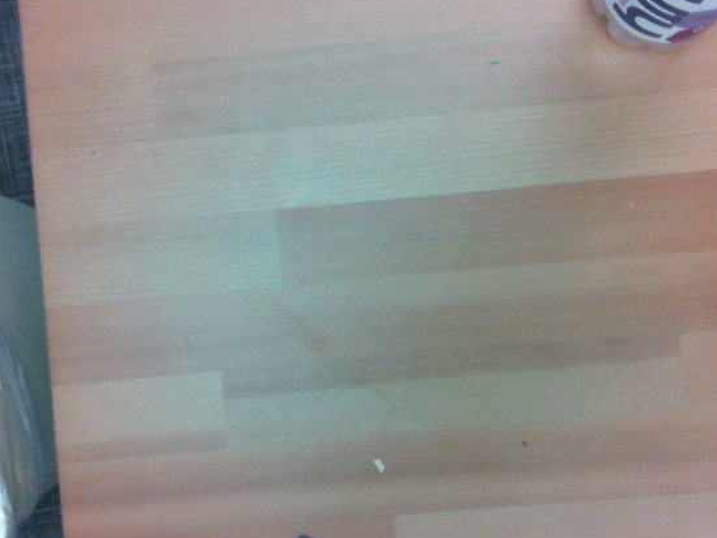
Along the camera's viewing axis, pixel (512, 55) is 0.462 m out.
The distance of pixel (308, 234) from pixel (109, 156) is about 0.124 m.
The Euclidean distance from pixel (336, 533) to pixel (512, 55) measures 0.293 m.
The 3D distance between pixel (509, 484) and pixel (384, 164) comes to 0.198 m.
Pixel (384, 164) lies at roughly 0.462 m from the camera.
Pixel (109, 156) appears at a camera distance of 0.463 m.
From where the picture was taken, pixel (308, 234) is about 0.460 m away.
